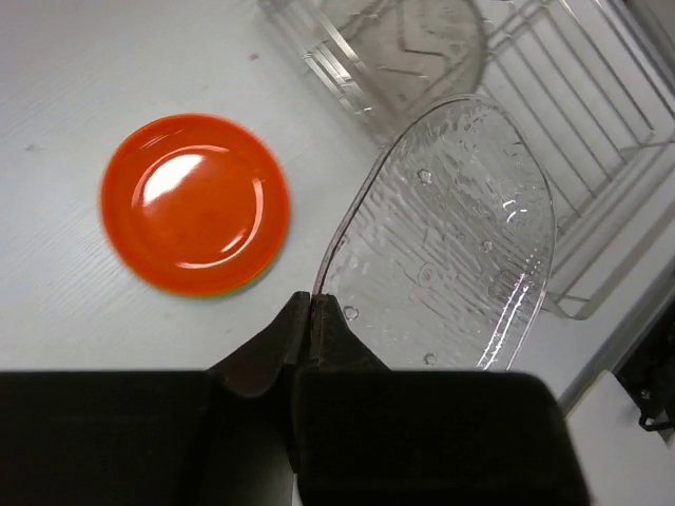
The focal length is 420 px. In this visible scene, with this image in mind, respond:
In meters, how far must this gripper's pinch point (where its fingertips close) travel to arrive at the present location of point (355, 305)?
0.030

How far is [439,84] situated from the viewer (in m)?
0.326

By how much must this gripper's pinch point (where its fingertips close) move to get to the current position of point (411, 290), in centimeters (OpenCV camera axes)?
(4.2, -0.2, 3.6)

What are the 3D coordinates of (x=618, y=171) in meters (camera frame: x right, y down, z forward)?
(0.343, -0.102, 0.486)

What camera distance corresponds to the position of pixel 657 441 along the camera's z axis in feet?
1.583

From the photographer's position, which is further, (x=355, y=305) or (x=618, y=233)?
(x=618, y=233)

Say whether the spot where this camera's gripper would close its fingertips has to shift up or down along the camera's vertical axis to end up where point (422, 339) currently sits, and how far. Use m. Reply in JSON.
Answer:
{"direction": "down", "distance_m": 0.022}

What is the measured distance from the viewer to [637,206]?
0.493m

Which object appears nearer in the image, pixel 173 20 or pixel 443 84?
pixel 443 84

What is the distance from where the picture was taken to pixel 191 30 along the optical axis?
1.224ft

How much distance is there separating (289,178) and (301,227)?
47mm

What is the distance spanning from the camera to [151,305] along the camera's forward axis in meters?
0.356

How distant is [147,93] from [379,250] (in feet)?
0.975

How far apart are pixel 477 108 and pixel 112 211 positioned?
0.281m

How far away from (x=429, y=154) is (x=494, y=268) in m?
0.069

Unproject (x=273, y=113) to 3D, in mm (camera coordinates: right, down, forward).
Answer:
(-53, -135, 389)

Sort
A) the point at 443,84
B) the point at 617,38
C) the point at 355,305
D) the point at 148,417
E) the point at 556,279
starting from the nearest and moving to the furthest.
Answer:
the point at 148,417 < the point at 355,305 < the point at 443,84 < the point at 556,279 < the point at 617,38

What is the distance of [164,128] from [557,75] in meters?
0.431

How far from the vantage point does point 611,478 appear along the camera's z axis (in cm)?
46.4

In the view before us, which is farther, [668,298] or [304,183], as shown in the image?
[668,298]

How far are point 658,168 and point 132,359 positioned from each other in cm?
62.5

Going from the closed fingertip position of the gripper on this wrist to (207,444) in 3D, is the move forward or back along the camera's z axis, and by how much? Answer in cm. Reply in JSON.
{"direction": "back", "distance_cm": 11.1}

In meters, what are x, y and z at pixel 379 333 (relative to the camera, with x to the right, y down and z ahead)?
(0.022, 0.034, 0.183)

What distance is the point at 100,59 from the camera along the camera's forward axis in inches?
13.91

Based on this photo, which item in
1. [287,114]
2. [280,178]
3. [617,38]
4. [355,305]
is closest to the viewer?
[355,305]

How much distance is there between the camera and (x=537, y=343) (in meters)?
0.451

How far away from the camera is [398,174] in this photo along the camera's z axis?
169 mm
